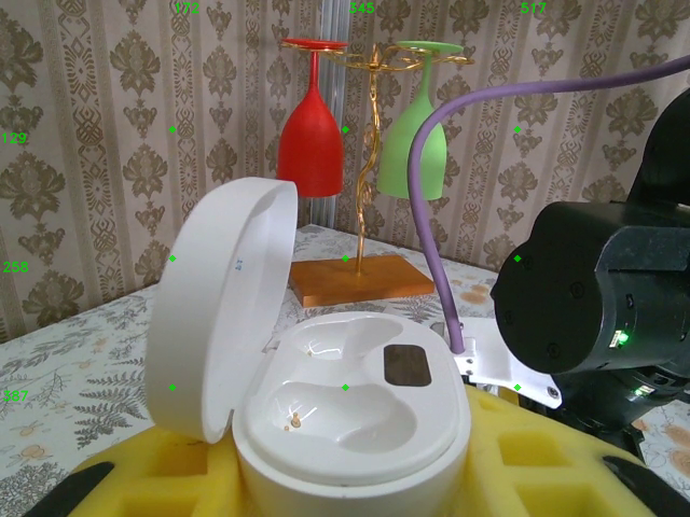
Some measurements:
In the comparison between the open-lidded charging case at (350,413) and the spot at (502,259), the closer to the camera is the open-lidded charging case at (350,413).
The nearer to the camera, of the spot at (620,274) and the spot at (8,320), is the spot at (620,274).
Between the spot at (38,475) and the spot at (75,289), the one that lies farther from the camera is the spot at (75,289).
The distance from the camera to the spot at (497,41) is 70.8 centimetres.
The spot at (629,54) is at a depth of 62.8 centimetres.
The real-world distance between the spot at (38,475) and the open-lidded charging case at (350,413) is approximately 36.1 centimetres.
